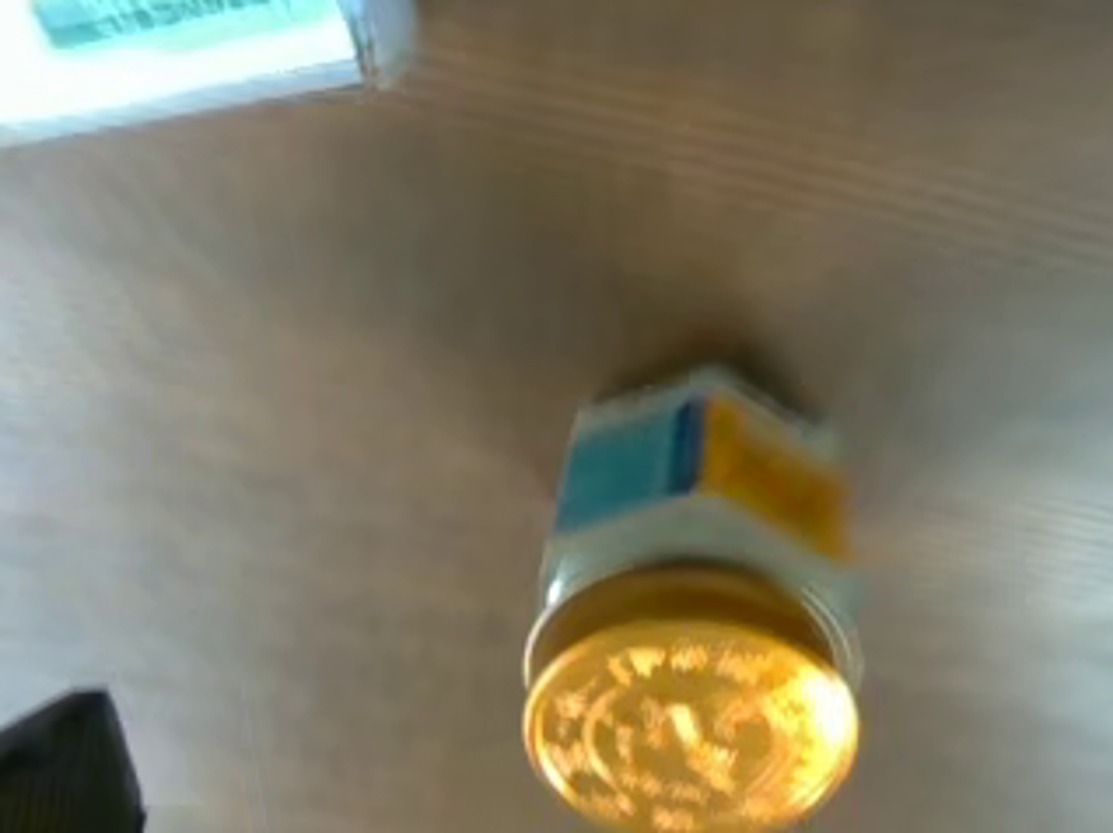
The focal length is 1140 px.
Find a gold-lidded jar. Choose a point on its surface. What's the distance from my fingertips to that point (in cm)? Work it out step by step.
Where the fingertips would meet: pixel (682, 748), depth: about 9.5 cm
Gold-lidded jar: pixel (694, 645), depth: about 12.7 cm
Forward = object depth - fingertip depth = 12.7 - 9.5 = 3.2 cm
Right of the fingertips: about 0.1 cm
Down from the fingertips: about 0.0 cm
Total distance = sqrt(forward^2 + right^2 + down^2) = sqrt(3.2^2 + 0.1^2 + 0.0^2) = 3.2 cm
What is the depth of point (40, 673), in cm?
20.8
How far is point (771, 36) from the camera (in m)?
0.144
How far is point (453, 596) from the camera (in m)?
0.194
